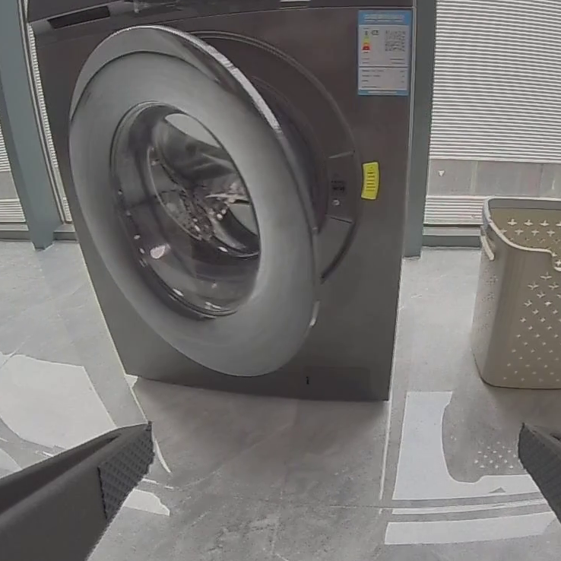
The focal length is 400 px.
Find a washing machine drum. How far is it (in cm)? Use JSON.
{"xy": [190, 180], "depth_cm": 60.6}
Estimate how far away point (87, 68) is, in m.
0.497
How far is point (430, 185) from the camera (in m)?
1.319
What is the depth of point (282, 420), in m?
0.737
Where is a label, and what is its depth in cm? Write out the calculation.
Position in the image: (382, 50)
Edge pixels: (383, 95), (385, 9)
Size in the image = √((385 − 383)² + (95 − 9)²) = 86 px
True size ≈ 11.0 cm
Depth = focal length × true size / size in the image = 400 × 11.0 / 86 = 51.2 cm
